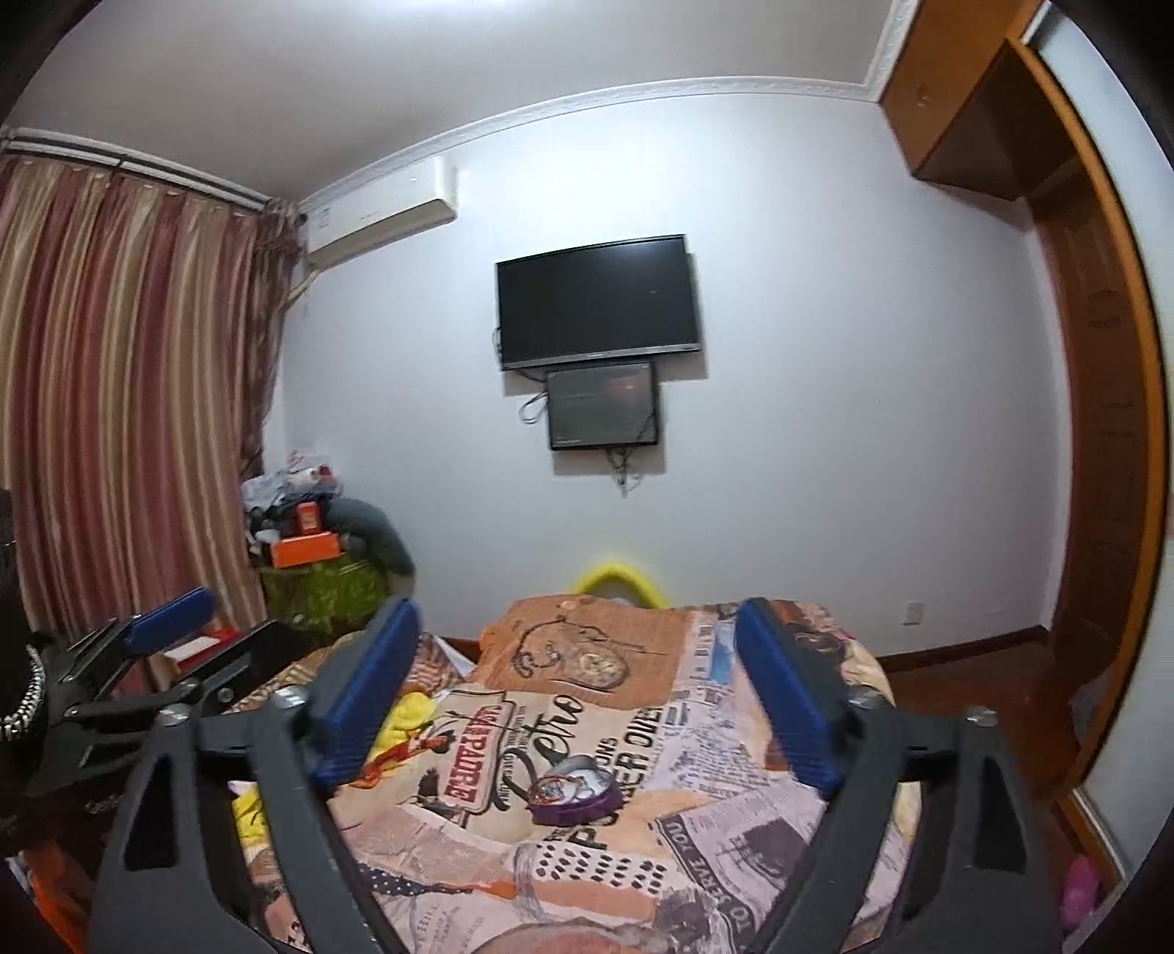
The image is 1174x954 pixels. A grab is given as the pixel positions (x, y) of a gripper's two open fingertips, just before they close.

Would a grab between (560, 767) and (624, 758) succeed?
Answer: No

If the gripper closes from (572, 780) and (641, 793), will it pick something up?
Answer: Yes

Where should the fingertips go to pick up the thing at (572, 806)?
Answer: [[564, 794], [635, 786]]

